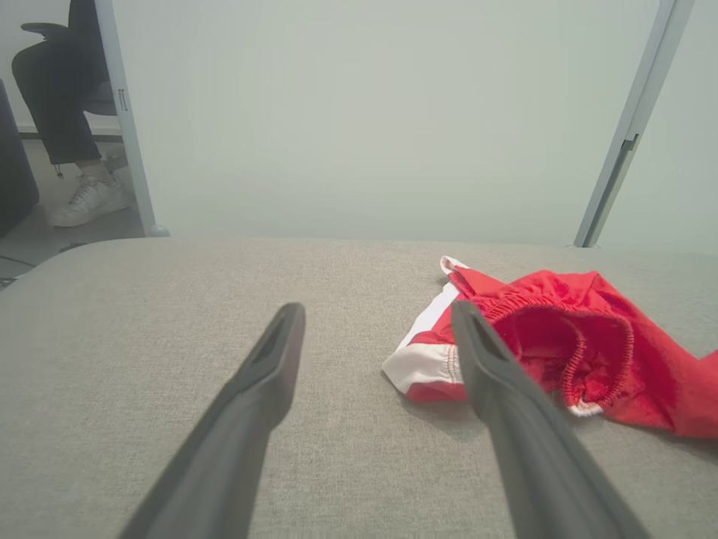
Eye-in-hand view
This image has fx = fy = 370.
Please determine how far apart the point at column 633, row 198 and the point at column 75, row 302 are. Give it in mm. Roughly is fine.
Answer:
1041 mm.
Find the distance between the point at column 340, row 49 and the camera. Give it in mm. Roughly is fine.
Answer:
658 mm.
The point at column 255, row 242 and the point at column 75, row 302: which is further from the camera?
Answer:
The point at column 255, row 242.
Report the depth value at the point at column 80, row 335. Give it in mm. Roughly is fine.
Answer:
305 mm.
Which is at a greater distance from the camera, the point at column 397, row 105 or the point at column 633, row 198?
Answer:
The point at column 633, row 198.
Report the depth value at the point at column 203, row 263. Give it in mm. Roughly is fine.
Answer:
418 mm.
